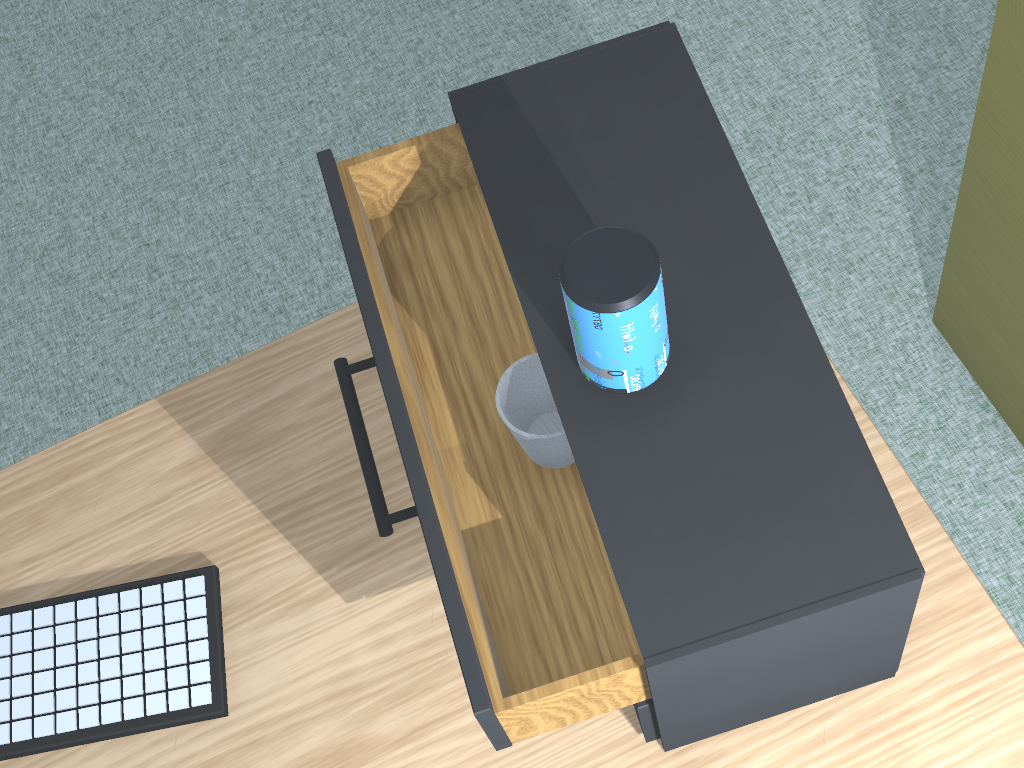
[request] Camera distance of the can at (616, 308)? In feet, please. Round it.
[reply] ~3 ft
[request] Checking: how far is the point at (721, 538) from my camera right now? In feet, please. Round it.
[reply] ~3 ft
[request] Say the depth of the point at (375, 394). In feet, please. Round it.
[reply] ~4 ft
[request] How far into the scene is the point at (402, 245), counting from the camera? In feet, please. Round it.
[reply] ~4 ft
[request] What is the distance between the camera and the point at (138, 687)? In feet, please. Round it.
[reply] ~4 ft
[request] closer to camera: the point at (167, 122) or the point at (356, 669)?
[reply] the point at (356, 669)
